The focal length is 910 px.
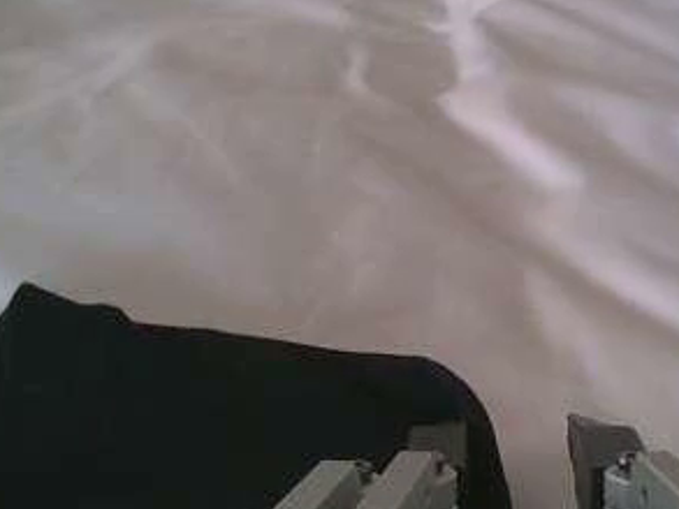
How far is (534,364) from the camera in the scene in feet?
0.866

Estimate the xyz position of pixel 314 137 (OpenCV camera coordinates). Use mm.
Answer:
(-10, -48, 381)

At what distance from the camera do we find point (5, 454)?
0.232 meters

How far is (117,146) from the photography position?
0.373 m

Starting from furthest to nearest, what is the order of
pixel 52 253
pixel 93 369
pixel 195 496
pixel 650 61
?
pixel 650 61, pixel 52 253, pixel 93 369, pixel 195 496

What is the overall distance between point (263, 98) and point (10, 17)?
0.257 meters

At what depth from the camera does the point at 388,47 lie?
51.1 centimetres

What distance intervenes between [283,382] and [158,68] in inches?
10.39

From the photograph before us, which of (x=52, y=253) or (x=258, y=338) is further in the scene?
(x=52, y=253)

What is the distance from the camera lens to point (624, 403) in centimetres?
24.6

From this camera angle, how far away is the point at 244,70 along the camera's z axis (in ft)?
1.519

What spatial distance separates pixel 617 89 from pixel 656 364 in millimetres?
192

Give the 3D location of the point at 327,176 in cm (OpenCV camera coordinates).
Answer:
(-0.4, -3.0, 35.0)

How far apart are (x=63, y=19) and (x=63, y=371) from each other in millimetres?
404

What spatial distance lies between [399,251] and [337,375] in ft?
0.255

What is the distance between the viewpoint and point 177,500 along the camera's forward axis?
0.214 metres

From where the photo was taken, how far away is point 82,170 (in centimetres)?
35.8

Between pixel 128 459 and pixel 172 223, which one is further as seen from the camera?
pixel 172 223

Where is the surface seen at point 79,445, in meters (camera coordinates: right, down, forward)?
(-0.062, 0.046, 0.232)

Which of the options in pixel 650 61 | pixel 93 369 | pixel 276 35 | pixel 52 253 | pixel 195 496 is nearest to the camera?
pixel 195 496

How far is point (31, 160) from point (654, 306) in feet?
0.784

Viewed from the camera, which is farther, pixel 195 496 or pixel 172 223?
pixel 172 223

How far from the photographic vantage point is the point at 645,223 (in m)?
0.317
